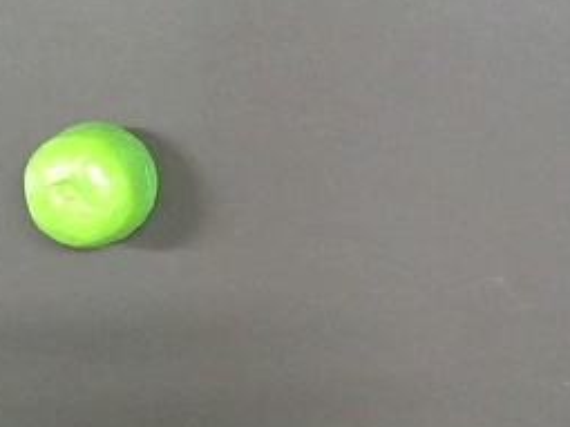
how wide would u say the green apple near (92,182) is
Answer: approximately 79 mm
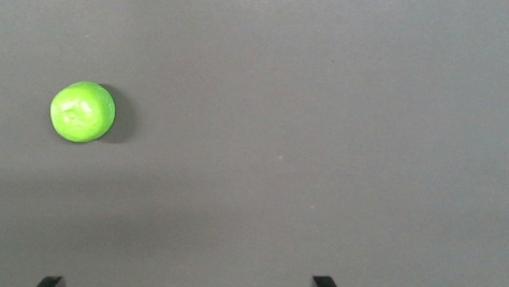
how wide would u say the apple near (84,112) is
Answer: approximately 83 mm
